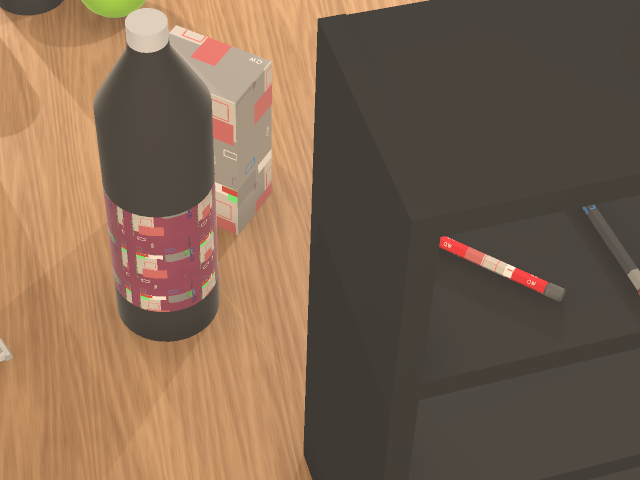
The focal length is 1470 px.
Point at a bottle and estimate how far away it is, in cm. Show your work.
Position in the image: (159, 185)
Edges: (102, 181), (213, 168)
Size in pixels = sqrt((213 - 102)^2 + (181 - 168)^2) = 112 px
True size ≈ 8.5 cm
Depth = focal length * true size / size in pixels = 1470 * 8.5 / 112 = 111.6 cm
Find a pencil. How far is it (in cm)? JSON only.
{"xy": [502, 268], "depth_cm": 89.2}
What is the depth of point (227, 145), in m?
1.240
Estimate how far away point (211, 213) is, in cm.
116.1
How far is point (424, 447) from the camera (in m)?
0.983
